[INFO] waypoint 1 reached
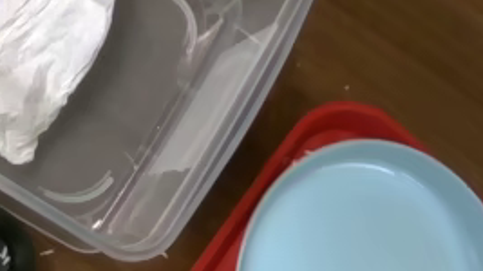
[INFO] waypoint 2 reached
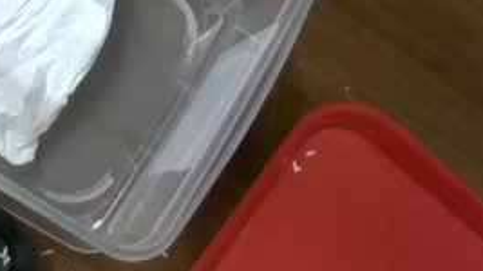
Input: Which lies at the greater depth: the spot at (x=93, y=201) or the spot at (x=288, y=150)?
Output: spot at (x=288, y=150)
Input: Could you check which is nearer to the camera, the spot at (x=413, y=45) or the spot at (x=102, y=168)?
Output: spot at (x=102, y=168)
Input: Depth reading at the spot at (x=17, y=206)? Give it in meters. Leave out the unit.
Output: 0.294
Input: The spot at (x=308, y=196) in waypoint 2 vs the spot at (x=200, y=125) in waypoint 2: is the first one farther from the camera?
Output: yes
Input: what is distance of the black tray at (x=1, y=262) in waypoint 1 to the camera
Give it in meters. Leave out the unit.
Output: 0.290
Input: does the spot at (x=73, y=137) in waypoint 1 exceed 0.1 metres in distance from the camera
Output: yes
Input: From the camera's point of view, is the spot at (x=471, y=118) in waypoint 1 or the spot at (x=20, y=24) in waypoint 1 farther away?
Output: spot at (x=471, y=118) in waypoint 1
